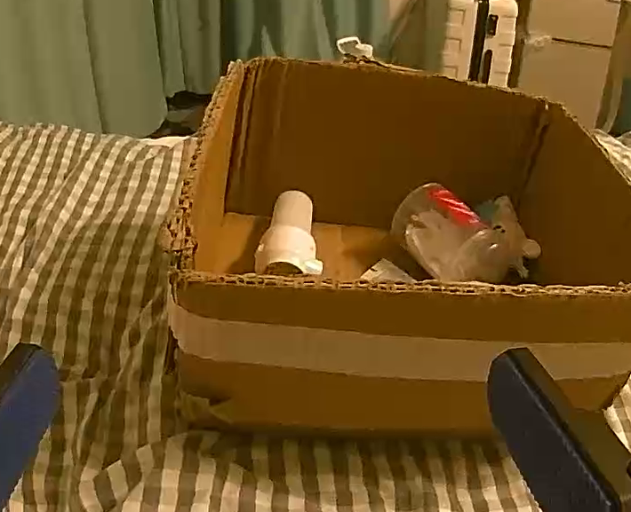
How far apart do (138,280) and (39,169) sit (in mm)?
214

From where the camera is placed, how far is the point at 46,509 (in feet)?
0.850

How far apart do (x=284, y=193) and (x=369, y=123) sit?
9.0 cm

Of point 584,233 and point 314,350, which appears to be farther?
point 584,233

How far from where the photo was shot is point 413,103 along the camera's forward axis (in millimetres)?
404

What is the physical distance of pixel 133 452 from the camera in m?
0.289

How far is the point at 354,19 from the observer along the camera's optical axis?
6.604ft

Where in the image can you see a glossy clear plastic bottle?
[448,233]

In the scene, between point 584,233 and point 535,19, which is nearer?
point 584,233

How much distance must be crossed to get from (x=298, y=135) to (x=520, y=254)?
20.4cm

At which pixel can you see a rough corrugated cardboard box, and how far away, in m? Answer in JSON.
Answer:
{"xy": [407, 301], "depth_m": 0.220}

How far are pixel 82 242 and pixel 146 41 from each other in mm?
1658

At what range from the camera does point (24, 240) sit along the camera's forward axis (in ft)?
1.423

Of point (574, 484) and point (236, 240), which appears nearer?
point (574, 484)

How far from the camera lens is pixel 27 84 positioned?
1089mm

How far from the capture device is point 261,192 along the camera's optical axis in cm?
44.8

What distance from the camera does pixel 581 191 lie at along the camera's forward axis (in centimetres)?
36.6

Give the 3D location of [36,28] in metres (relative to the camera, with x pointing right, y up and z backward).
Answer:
(-0.655, 0.525, -1.083)

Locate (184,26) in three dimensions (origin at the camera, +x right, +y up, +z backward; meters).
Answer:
(-0.542, 0.952, -2.083)
